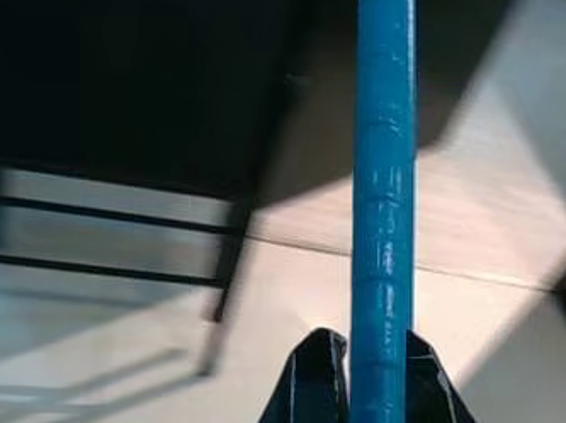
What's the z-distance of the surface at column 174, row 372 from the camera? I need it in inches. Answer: 41.4
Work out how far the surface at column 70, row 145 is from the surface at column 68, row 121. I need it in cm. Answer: 2.8
